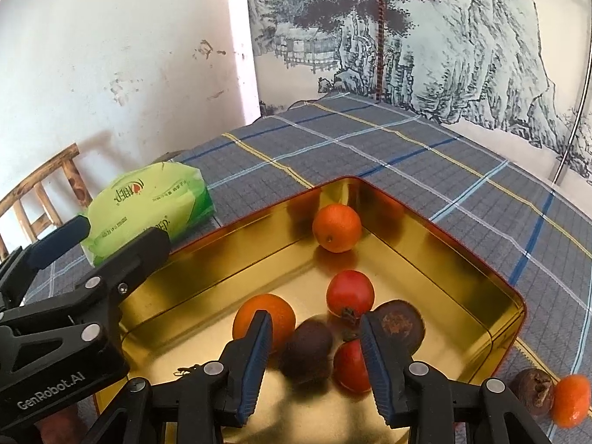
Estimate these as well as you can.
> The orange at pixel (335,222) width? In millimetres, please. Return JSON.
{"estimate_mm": 37}
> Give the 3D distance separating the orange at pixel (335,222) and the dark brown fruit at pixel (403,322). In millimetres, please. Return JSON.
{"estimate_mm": 88}
